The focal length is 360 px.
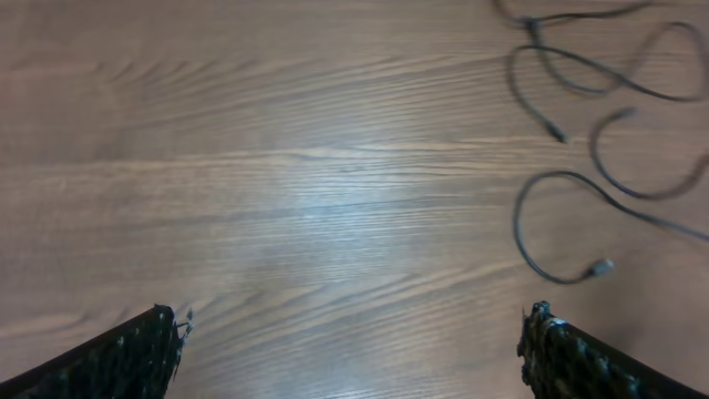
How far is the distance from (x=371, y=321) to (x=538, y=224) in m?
0.253

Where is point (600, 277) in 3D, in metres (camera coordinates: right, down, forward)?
(0.324, 0.103, 0.471)

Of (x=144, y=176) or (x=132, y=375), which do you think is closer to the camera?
(x=132, y=375)

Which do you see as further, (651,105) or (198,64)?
(651,105)

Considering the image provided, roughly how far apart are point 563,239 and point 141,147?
0.536m

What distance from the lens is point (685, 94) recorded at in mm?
541

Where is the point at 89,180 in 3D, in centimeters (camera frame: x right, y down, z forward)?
(-29.7, -2.2, 39.7)

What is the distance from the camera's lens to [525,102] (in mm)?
497

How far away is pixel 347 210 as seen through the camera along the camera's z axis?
17.15 inches

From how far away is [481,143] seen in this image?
47.7 centimetres

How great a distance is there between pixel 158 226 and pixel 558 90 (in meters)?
0.553

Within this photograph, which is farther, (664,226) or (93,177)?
(664,226)

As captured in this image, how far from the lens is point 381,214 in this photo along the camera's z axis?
441 millimetres

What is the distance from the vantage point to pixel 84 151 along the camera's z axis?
401mm

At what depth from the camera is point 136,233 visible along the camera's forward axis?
39.5 cm

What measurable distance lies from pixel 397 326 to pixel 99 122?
0.417m

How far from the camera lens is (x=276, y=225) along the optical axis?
420mm

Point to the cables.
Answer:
(517, 226)
